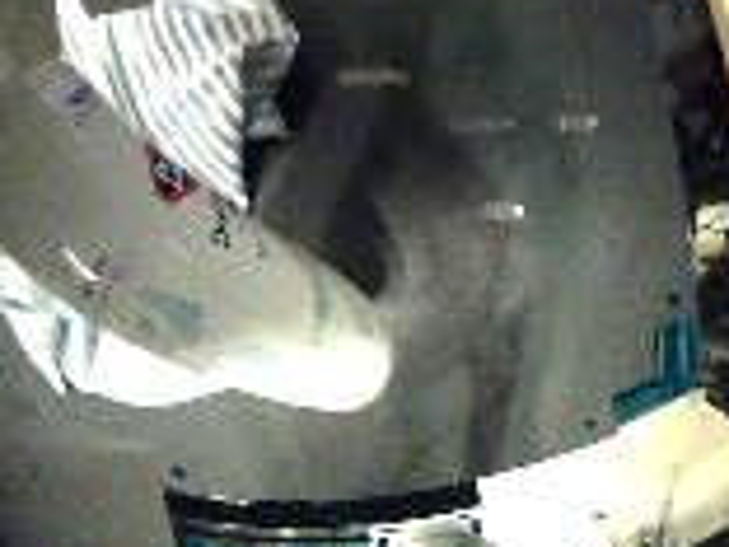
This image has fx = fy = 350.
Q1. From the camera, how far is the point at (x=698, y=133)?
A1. 70.7 centimetres

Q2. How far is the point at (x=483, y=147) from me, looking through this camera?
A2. 22.9 centimetres

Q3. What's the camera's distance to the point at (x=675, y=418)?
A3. 102.1 centimetres

